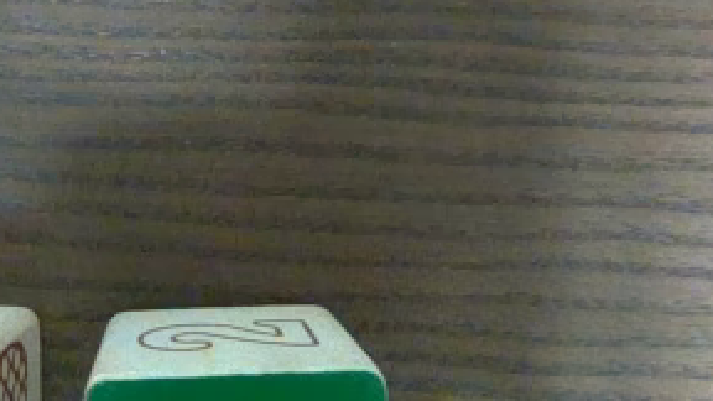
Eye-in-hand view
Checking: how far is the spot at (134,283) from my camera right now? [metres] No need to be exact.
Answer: 0.11 m
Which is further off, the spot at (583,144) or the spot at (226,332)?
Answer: the spot at (583,144)
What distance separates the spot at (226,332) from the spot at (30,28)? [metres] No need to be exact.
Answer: 0.05 m
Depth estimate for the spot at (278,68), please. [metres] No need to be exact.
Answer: 0.11 m
